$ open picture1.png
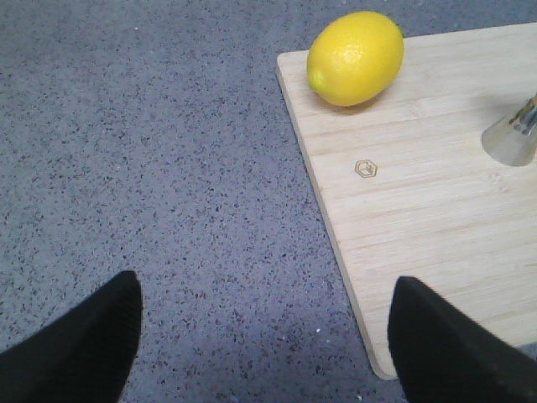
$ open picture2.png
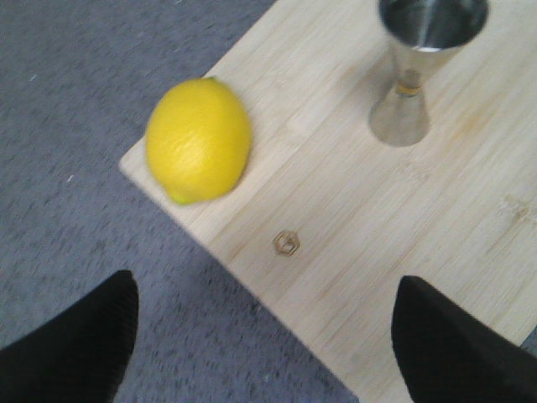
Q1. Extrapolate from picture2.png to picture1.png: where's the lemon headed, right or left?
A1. right

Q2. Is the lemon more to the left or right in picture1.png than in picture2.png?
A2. right

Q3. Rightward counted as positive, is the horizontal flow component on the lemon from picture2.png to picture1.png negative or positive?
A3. positive

